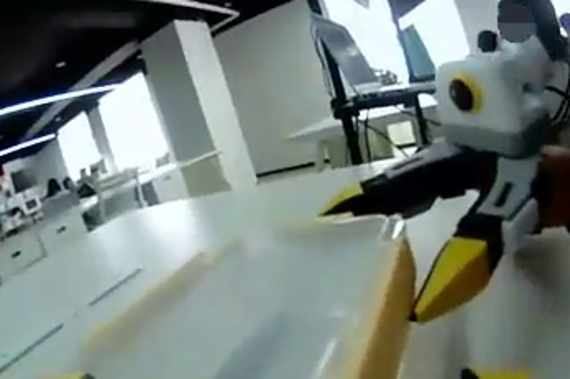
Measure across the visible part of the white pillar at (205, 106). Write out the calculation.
Real size: about 102.9 cm
Opposite edges: (160, 121), (231, 98)
Apparent size = sqrt((231 - 160)^2 + (121 - 98)^2) = 75 px
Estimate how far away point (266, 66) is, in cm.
478.9
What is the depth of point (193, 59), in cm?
413.5
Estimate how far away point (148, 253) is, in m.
0.61
